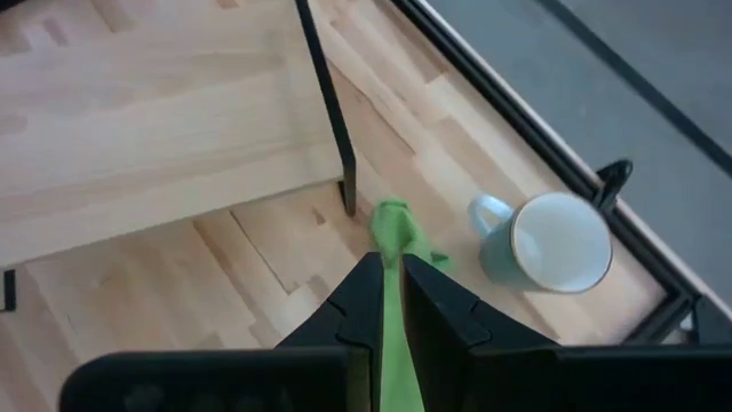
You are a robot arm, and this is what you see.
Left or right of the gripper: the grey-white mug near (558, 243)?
right
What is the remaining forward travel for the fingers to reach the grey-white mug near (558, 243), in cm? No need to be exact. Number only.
21
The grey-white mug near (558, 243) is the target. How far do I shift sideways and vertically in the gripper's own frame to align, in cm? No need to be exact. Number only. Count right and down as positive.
16, 9
